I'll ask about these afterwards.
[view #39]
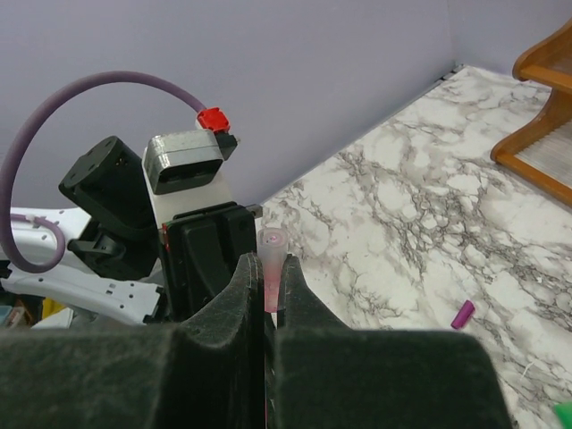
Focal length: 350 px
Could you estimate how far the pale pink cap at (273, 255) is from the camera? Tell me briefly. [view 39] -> Around 13.7 cm.
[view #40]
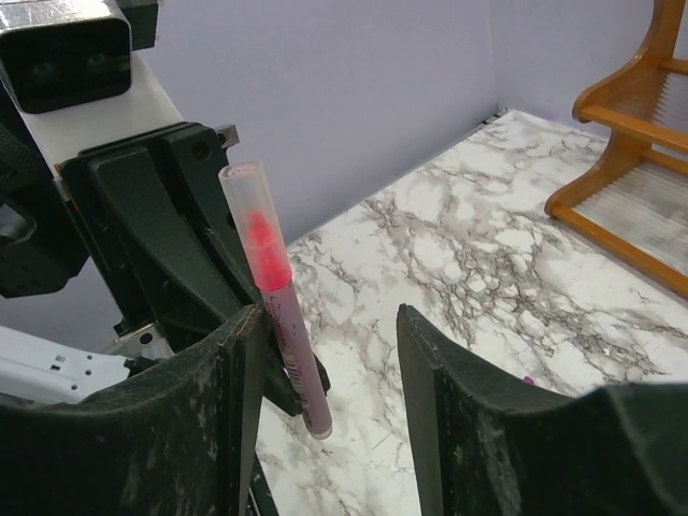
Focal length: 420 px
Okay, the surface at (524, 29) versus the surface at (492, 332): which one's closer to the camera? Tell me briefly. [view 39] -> The surface at (492, 332) is the nearer one.
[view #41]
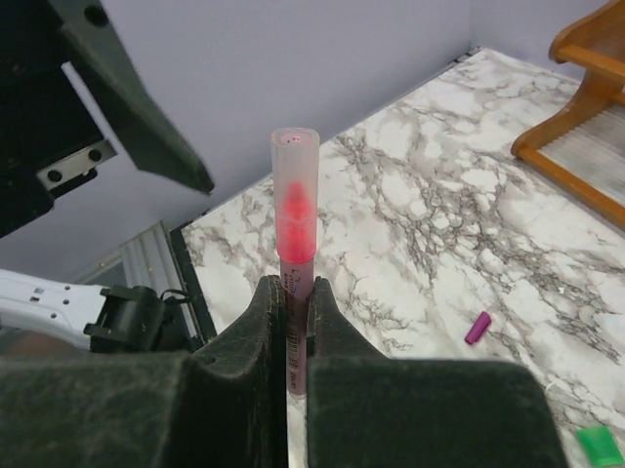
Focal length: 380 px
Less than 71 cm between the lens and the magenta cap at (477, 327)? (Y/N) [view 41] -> Y
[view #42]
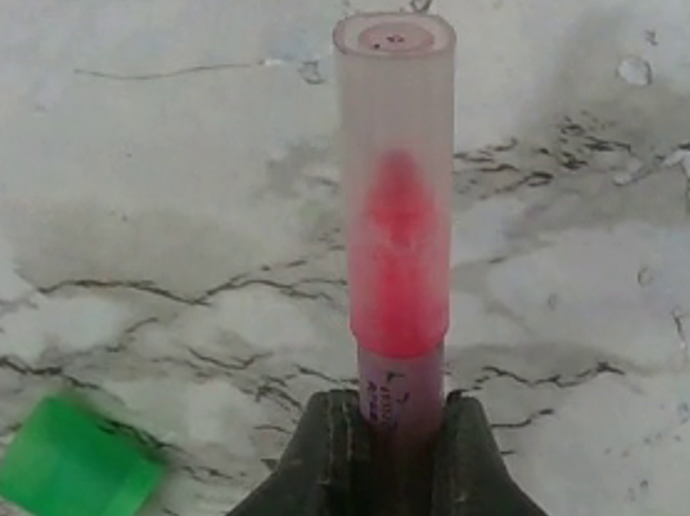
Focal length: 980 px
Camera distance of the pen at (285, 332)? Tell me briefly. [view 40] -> Maybe 14.3 cm.
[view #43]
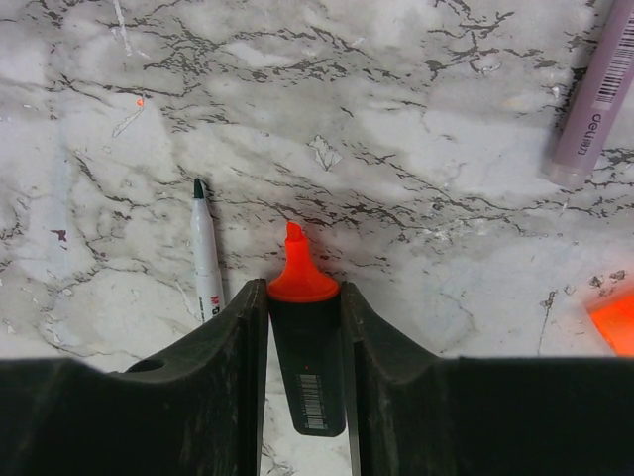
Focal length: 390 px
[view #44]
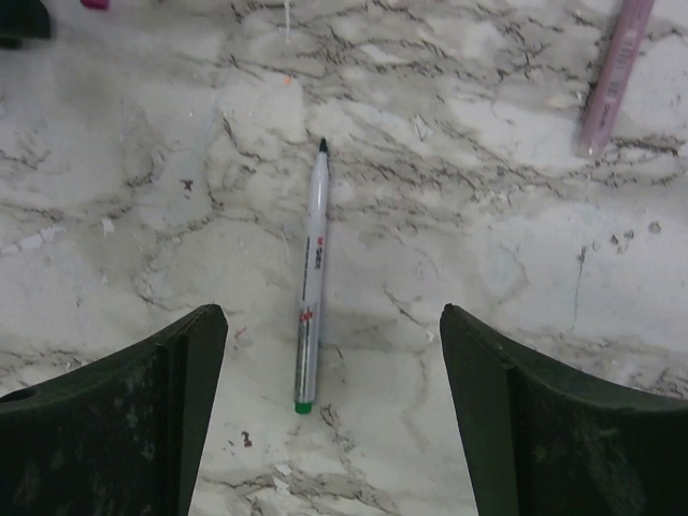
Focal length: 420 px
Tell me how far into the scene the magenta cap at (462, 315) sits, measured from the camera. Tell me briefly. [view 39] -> It's roughly 46.0 cm from the lens.
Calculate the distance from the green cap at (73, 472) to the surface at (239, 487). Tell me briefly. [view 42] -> Close to 3.6 cm.
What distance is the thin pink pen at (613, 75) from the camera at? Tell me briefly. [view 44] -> The camera is 17.9 cm from the thin pink pen at (613, 75).
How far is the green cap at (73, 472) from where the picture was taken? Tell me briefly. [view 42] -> Somewhere near 21.6 cm.
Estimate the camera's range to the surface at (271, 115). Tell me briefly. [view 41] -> I'd say 70.6 cm.
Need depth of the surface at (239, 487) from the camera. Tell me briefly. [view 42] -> Approximately 22.2 cm.
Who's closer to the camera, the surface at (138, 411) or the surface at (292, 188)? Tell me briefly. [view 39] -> The surface at (138, 411), I think.
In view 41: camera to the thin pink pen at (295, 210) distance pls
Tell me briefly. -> The camera is 10.7 cm from the thin pink pen at (295, 210).
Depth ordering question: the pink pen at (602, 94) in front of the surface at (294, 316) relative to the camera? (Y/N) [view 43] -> Y
